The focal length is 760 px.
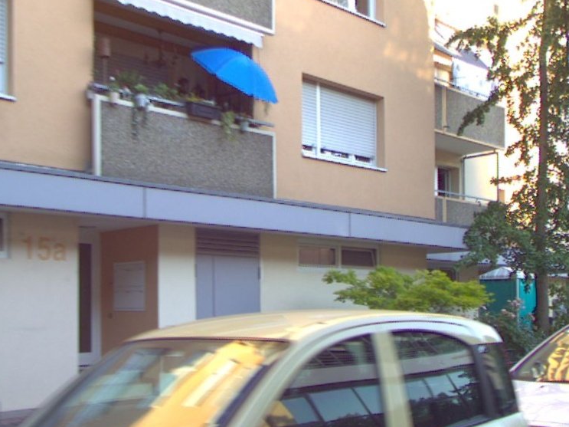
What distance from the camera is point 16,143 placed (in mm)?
9492

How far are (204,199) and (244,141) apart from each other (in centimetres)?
153

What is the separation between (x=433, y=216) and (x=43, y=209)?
30.3 ft

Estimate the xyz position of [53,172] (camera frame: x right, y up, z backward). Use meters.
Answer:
(-2.81, 0.48, -9.07)

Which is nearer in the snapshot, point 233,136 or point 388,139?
point 233,136

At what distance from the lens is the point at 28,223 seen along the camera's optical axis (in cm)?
962

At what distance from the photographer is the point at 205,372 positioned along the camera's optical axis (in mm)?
4037

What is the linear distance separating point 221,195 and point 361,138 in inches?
191

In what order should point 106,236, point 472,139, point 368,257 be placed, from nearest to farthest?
1. point 106,236
2. point 368,257
3. point 472,139

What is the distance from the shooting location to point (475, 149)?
23.4m

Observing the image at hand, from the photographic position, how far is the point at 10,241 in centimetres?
941

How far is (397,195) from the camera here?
15.6 meters

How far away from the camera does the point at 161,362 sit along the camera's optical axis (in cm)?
304

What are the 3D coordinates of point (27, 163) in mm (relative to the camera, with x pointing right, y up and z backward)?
(-3049, 576, -8811)

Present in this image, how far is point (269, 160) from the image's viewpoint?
1240 cm

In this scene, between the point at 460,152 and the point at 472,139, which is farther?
the point at 460,152

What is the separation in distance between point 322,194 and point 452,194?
23.9 ft

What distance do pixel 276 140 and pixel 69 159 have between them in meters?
4.13

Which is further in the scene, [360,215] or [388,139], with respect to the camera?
[388,139]

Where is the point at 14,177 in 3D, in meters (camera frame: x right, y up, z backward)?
(-3.16, 0.42, -8.66)

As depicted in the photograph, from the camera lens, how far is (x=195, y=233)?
11709mm

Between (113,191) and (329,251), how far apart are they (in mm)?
5520

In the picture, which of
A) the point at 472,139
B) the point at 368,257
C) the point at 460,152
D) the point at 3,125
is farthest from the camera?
the point at 460,152
